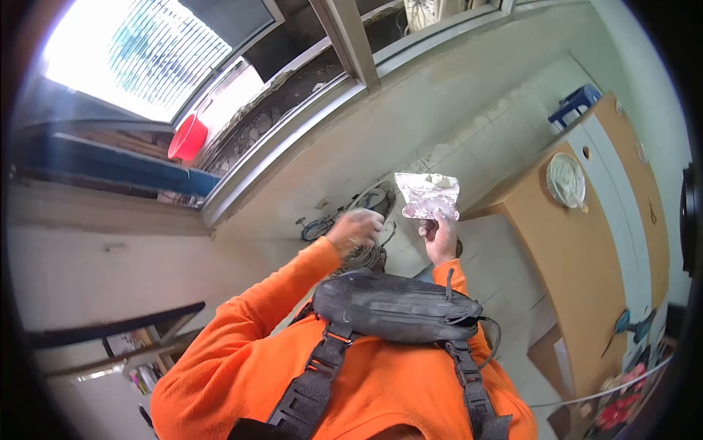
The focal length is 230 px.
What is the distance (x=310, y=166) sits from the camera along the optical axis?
0.74 m

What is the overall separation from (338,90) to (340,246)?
0.45m

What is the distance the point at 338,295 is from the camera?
0.812 feet

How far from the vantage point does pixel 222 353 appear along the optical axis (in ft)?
0.62

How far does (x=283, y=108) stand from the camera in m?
1.64

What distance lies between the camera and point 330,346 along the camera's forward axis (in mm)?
199

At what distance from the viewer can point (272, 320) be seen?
0.34 metres

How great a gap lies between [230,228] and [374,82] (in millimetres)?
641

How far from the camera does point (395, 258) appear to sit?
4.198ft

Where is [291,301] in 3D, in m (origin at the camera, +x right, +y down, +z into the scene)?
(-0.108, 0.144, 0.366)

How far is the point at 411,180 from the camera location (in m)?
0.53

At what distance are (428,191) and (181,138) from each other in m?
2.25

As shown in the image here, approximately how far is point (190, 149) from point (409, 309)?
6.967 feet

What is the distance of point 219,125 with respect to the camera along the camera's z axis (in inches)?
73.44

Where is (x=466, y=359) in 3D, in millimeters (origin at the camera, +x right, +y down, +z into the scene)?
(138, 170, 210)

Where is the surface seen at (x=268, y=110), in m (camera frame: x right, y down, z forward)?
(-0.711, -0.914, 1.634)

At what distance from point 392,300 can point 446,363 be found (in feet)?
0.36
